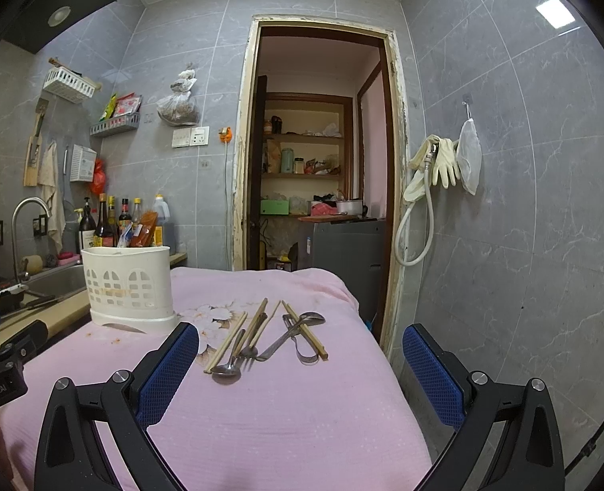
Between point (490,155) and point (330,413), the nearer to the camera turns out to be point (330,413).
The depth of point (176,275) is 0.60 metres.
Measured point to point, point (169,227) and point (359,351) are 0.88 metres apart.
Measured point to point, point (111,348) and point (330,413) are 0.30 metres apart.
Relative to the camera, point (359,351) sits at a depth of 0.30 metres.
The nearer to the camera, of point (497,278) and point (111,348), is point (111,348).
From the look of it, point (169,227) is 0.89 metres from the camera.
